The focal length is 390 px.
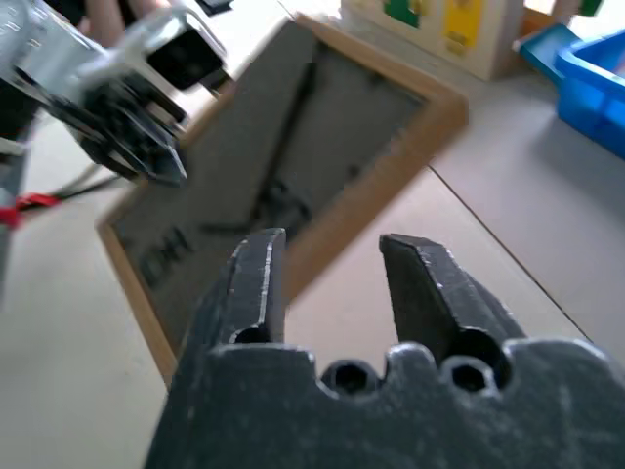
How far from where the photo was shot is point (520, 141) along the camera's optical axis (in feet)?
1.20

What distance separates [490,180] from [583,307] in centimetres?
13.1

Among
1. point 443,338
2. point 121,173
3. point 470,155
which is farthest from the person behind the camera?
point 470,155

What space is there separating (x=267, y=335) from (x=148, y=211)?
217 mm

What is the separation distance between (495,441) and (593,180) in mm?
353

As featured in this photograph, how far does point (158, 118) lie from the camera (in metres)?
0.26

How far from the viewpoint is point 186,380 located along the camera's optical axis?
0.214 ft

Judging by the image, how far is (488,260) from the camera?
28.8 centimetres

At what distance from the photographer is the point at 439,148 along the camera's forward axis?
175 mm

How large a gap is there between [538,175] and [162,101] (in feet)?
1.01

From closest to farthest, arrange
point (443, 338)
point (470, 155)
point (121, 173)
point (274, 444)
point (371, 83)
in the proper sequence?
point (274, 444)
point (443, 338)
point (371, 83)
point (121, 173)
point (470, 155)

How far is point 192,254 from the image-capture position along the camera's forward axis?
221mm

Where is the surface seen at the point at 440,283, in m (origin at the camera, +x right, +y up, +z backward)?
(0.026, -0.010, -0.076)

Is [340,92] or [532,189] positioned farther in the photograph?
[532,189]

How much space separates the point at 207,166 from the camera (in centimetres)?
24.5

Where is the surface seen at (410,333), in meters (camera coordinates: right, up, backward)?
(0.024, -0.023, -0.088)

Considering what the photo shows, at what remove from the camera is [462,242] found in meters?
0.30

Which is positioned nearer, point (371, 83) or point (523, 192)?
point (371, 83)

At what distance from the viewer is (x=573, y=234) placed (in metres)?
0.29

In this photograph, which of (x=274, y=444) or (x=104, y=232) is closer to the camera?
(x=274, y=444)

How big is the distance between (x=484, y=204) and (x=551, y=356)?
0.29 metres

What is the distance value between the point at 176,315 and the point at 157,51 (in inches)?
6.15

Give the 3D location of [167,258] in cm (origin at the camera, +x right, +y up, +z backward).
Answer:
(-8.4, -1.5, -23.2)
